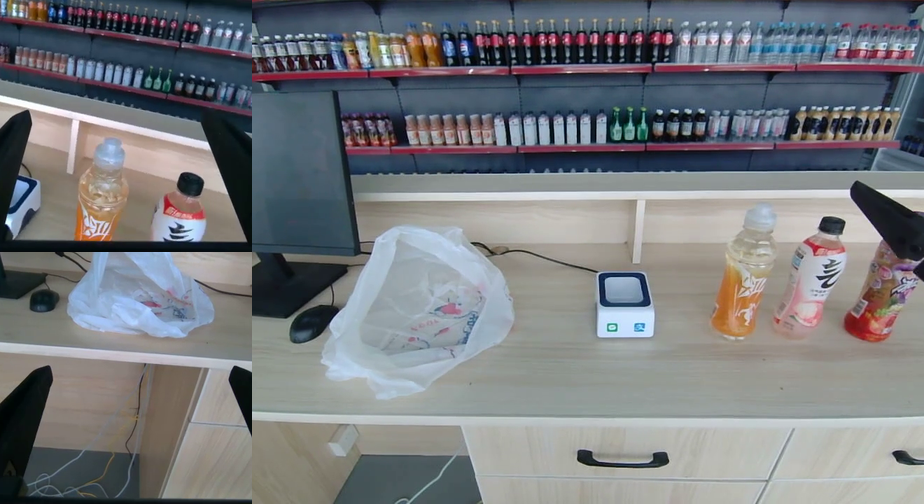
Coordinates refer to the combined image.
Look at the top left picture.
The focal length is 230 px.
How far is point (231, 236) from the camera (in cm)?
47.7
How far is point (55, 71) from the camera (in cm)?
216.3
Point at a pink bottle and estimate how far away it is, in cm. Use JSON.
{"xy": [179, 217], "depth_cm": 26.1}
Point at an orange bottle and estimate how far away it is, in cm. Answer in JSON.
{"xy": [102, 196], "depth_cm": 27.9}
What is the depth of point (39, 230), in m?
0.433
